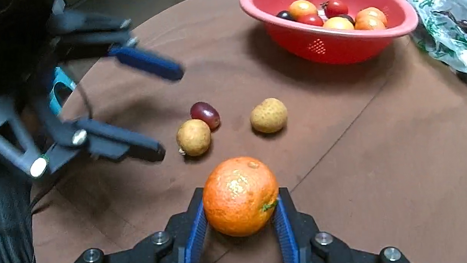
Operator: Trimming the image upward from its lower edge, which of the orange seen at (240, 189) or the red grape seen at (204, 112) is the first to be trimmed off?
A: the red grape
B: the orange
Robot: B
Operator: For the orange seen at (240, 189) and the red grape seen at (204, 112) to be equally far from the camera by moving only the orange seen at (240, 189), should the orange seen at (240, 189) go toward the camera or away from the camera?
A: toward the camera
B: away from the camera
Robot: B
